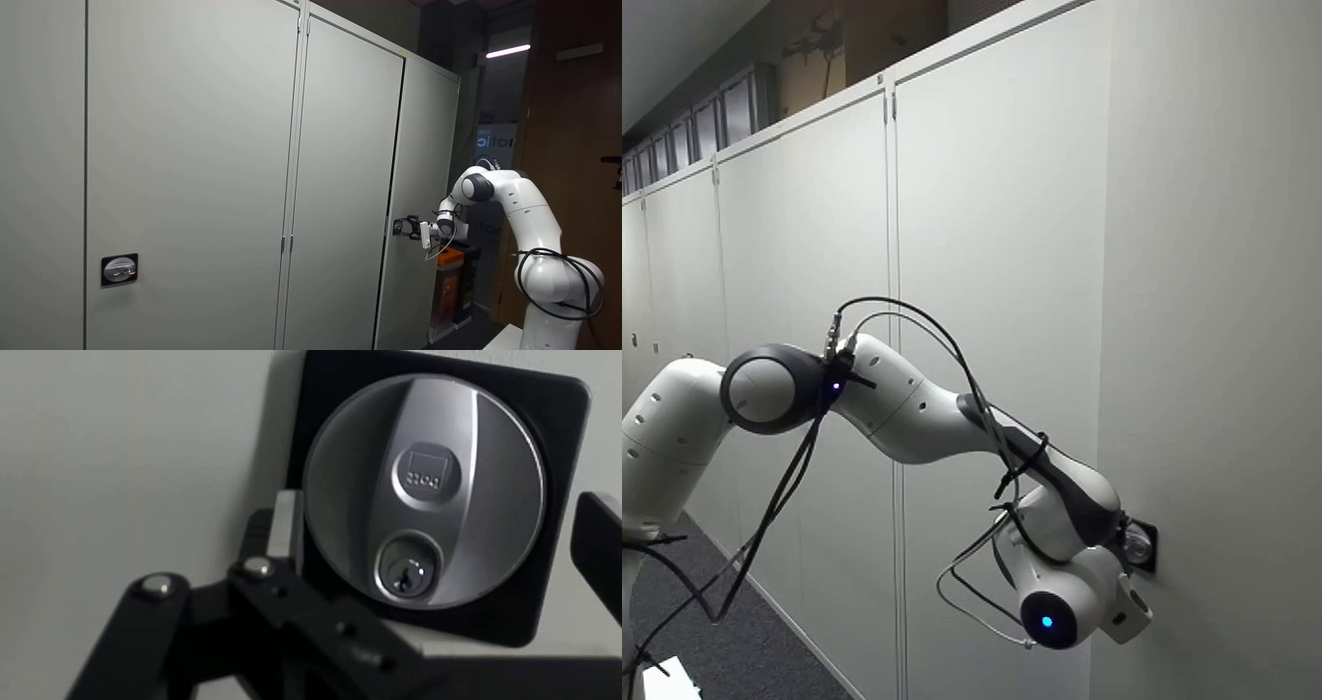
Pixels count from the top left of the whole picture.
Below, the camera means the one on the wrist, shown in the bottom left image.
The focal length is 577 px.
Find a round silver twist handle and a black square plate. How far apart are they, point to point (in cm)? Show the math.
Round silver twist handle: at (425, 489), depth ≈ 17.1 cm
Black square plate: at (556, 395), depth ≈ 17.2 cm
Offset across the image ≈ 4.8 cm
Depth offset = 17.2 - 17.1 = 0.1 cm
Distance = √(offset across the image² + depth offset²) = √(4.8² + 0.1²) = 4.8 cm
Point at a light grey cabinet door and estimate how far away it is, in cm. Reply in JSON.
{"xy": [46, 395], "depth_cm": 20.1}
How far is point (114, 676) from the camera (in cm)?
8.9
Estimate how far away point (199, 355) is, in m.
0.191
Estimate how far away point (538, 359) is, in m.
0.174
